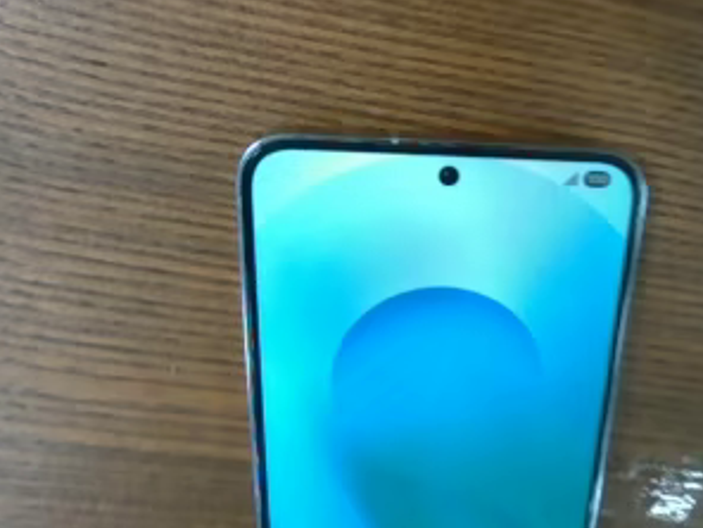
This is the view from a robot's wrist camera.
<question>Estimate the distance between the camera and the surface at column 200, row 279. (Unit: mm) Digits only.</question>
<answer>150</answer>
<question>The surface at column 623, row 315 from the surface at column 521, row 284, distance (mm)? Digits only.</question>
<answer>23</answer>
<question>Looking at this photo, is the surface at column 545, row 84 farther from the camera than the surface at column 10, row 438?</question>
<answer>Nope.</answer>
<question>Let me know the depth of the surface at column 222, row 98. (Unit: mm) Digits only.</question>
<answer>140</answer>
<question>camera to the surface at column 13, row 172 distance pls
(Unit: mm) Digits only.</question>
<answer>145</answer>
